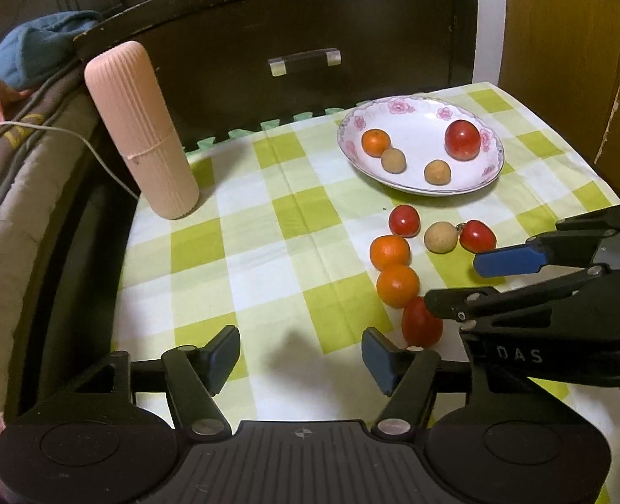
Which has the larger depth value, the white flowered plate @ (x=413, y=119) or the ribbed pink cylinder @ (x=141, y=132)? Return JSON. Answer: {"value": "white flowered plate"}
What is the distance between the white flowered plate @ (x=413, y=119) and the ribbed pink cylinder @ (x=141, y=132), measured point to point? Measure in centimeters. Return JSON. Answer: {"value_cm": 31.5}
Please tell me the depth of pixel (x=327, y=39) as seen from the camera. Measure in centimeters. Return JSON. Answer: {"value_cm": 34.1}
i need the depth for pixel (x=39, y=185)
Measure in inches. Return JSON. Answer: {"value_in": 8.2}
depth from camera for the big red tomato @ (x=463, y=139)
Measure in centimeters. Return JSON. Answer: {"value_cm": 29.5}
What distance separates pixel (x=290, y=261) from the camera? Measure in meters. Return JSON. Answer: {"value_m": 0.274}
